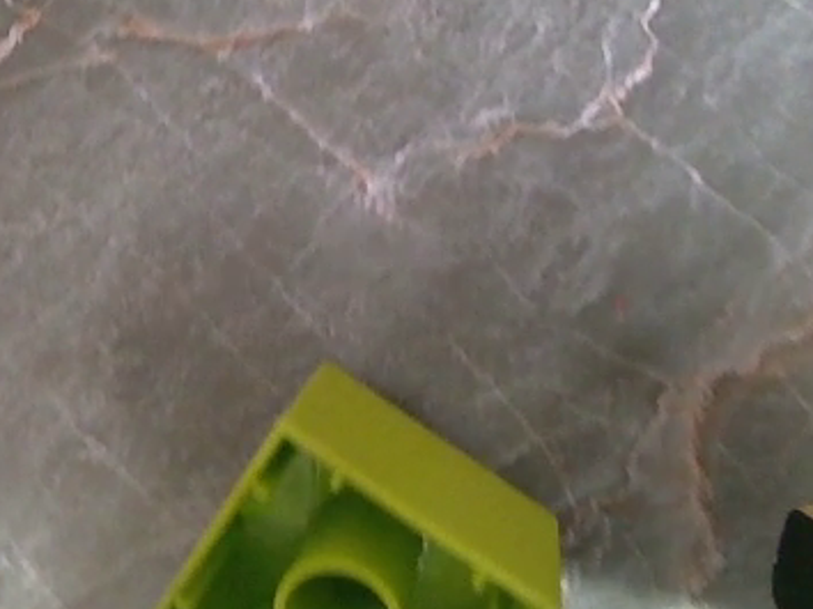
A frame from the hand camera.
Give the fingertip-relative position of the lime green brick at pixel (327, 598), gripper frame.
Left: 1 mm, then down: 6 mm, then back: 0 mm.
